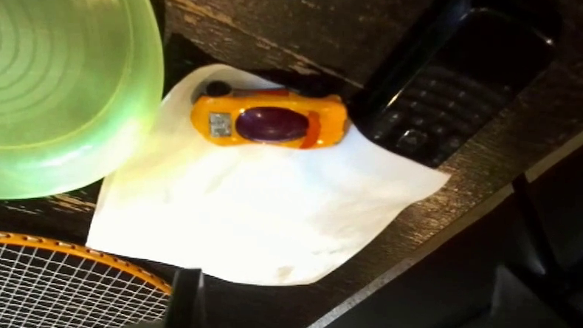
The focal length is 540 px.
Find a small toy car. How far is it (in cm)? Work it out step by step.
Pixel: (276, 117)
Edge pixels: (192, 110), (347, 128)
Apparent size = sqrt((347 - 192)^2 + (128 - 110)^2) = 156 px
True size ≈ 7.5 cm
Depth = focal length * true size / apparent size = 540 * 7.5 / 156 = 26.0 cm
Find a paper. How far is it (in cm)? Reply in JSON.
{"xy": [260, 213], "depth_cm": 31.8}
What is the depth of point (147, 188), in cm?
31.0
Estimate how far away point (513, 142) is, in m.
0.286
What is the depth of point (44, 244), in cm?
34.9
